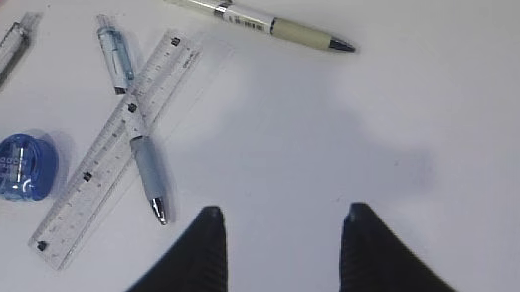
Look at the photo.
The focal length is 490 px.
Along the tool axis, the blue sharpener seen at x=21, y=166 sits beyond the tool tip by 6.4 inches.
In this image, the blue sharpener seen at x=21, y=166 sits on the gripper's left.
Relative to the end effector, the ruler seen at x=113, y=149 falls on the left.
The crossing pen seen at x=132, y=130 is located 8.0 inches from the end effector's fingertips.
Projected onto the approach axis, the distance from the fingertips to the green pen seen at x=252, y=19 comes to 8.4 inches.
Looking down the gripper's axis, the fingertips are behind the ruler seen at x=113, y=149 by 6.8 inches.
